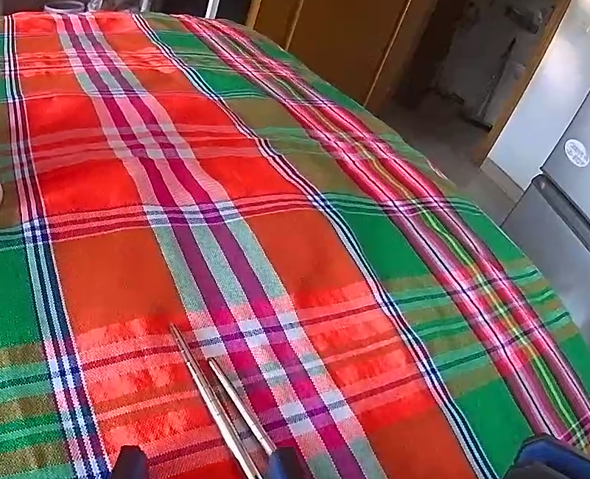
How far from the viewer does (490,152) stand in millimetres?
2703

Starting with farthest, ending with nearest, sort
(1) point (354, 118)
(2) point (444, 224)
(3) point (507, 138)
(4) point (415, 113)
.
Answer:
(4) point (415, 113), (3) point (507, 138), (1) point (354, 118), (2) point (444, 224)

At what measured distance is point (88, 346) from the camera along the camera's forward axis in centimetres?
13.3

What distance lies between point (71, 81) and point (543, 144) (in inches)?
106.60

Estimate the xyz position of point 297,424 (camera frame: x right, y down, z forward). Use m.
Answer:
(0.002, 0.060, 0.140)

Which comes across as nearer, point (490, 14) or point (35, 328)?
point (35, 328)

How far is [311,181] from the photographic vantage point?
0.252 m

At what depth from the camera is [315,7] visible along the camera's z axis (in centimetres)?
130.6

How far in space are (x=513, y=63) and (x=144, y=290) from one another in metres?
4.142

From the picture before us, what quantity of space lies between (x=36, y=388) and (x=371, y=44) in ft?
5.568

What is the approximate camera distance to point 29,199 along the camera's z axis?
17.3 cm

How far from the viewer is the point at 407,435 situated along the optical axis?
15.3 cm

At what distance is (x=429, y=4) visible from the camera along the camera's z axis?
63.11 inches

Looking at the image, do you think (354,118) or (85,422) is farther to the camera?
(354,118)

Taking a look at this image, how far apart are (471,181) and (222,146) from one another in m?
2.518

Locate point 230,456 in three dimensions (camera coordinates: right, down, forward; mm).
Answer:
(-18, 64, 123)

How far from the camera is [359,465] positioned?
0.136 meters
